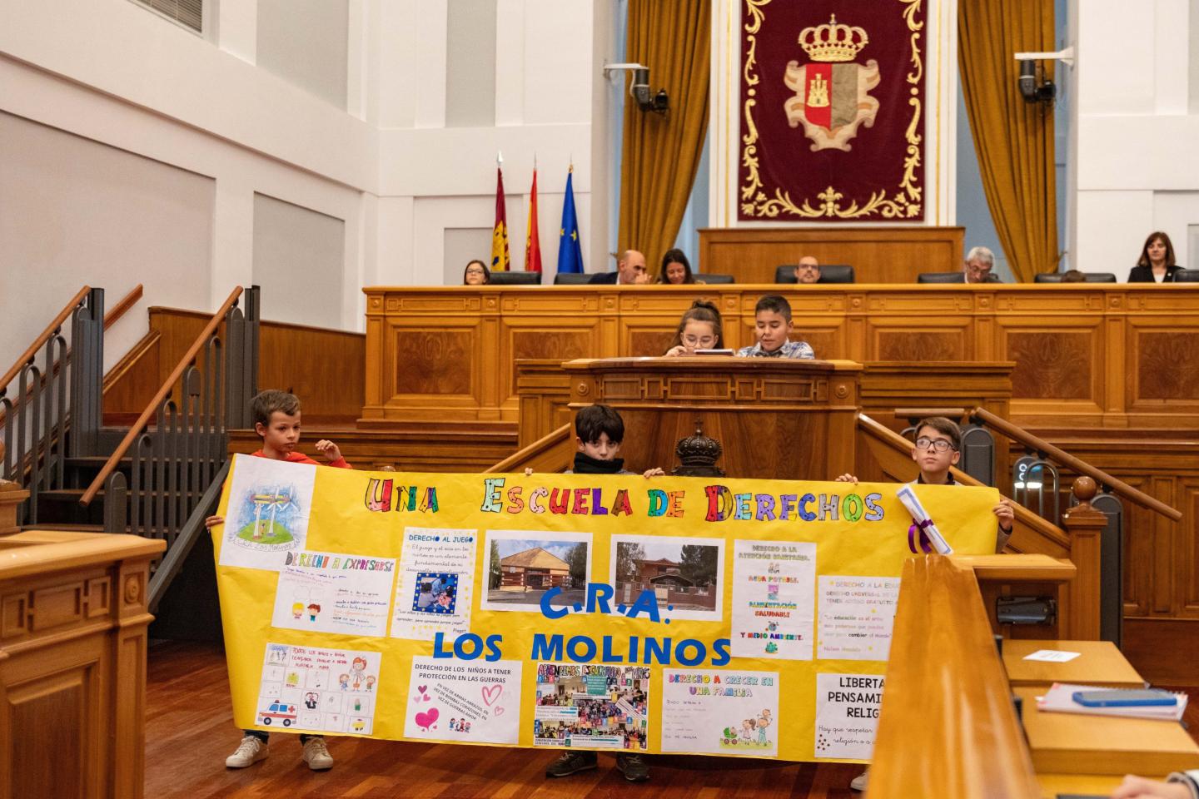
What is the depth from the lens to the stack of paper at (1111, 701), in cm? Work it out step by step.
Edge pixels: (1039, 697), (1185, 707)
Real span across the line of sight ≈ 27.9 cm
Span in the image = √((1185 - 1039)² + (707 - 697)²) = 146 px
Focal length ≈ 1200 px
Distance = focal length · real span / span in the image = 1200 · 27.9 / 146 = 229.3 cm
